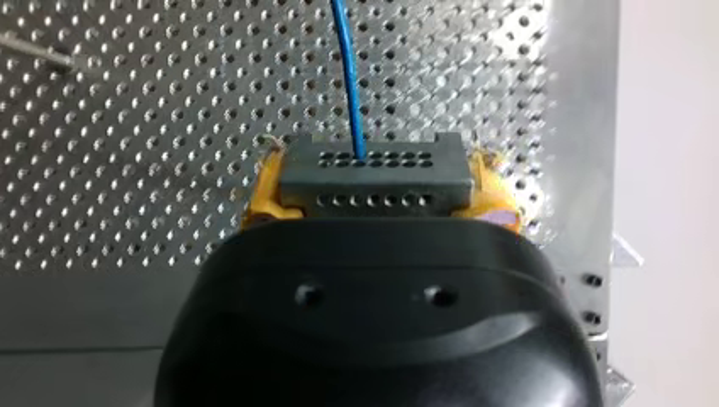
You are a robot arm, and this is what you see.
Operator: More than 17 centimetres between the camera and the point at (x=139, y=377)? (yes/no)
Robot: yes
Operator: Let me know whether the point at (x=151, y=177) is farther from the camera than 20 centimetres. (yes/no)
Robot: yes
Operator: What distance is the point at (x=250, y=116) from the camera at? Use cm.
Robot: Roughly 38.5 centimetres.
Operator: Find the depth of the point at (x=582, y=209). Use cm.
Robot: The point at (x=582, y=209) sits about 39.6 centimetres away.
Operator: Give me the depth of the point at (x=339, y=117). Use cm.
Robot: Approximately 38.6 centimetres.
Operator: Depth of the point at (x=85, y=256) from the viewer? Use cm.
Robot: 39.7 centimetres or so.
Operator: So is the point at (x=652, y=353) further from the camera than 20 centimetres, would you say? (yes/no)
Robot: yes
